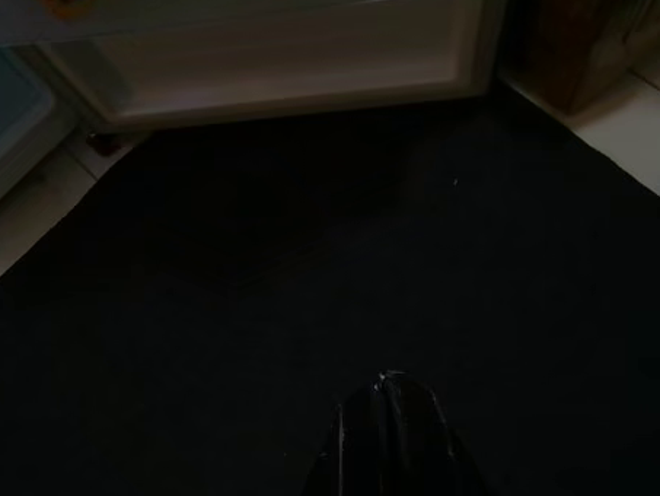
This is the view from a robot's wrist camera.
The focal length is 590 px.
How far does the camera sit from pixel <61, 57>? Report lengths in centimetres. 63.3 centimetres
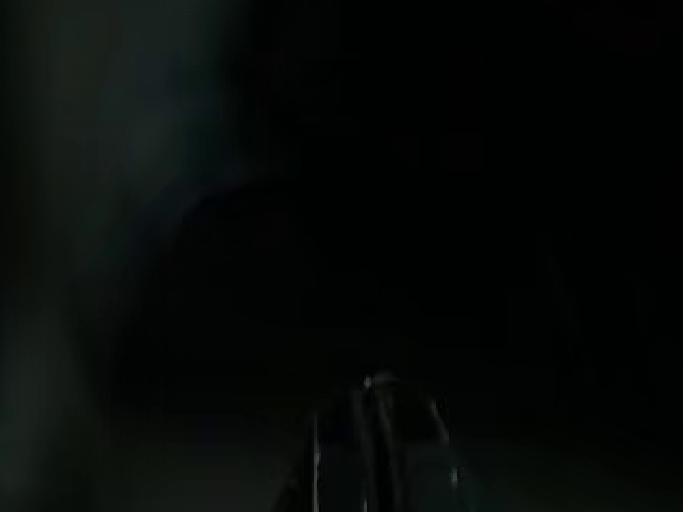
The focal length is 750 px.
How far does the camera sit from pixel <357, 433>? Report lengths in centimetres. 9.0 centimetres
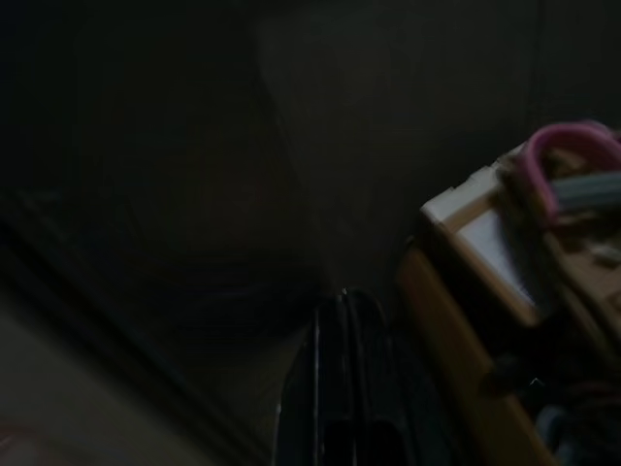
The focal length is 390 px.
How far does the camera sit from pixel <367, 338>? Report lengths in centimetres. 8.1 centimetres
